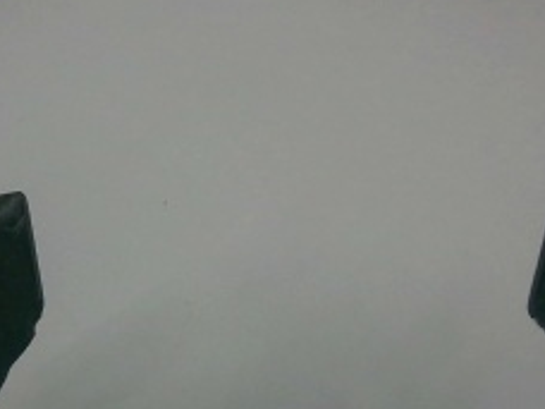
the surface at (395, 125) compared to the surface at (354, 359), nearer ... the surface at (354, 359)
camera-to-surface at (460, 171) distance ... 22.1 cm
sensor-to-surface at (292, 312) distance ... 16.9 cm
